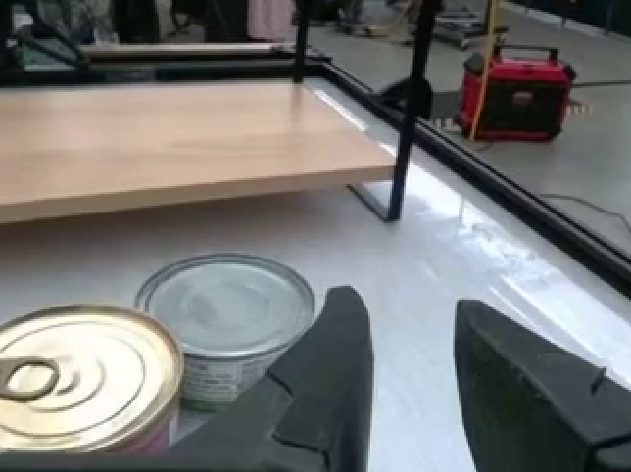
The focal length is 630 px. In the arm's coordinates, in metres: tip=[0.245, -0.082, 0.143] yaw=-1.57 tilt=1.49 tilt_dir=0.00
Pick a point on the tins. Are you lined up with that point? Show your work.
Tins: pixel (57, 375)
Going straight down, the gripper lands: below the picture
Error right in the picture ≈ -0.113 m
Error up in the picture ≈ 0.093 m
Picture right, in the arm's axes = (cos(yaw), sin(yaw)) = (cos(-1.57), sin(-1.57)) = (0.001, -1.000)
Picture up, in the arm's axes = (-sin(yaw), cos(yaw)) = (1.000, 0.001)
Move = error right * picture right + error up * picture up = -0.113 * (0.001, -1.000) + 0.093 * (1.000, 0.001) = (0.093, 0.113) m
New position = tip + move = (0.245, -0.082) + (0.093, 0.113) = (0.338, 0.031) m
Length of the move = sqrt(0.093^2 + 0.113^2) = 0.146 m
Lined up (within 0.02 m)? 0.146 >= 0.02, so no
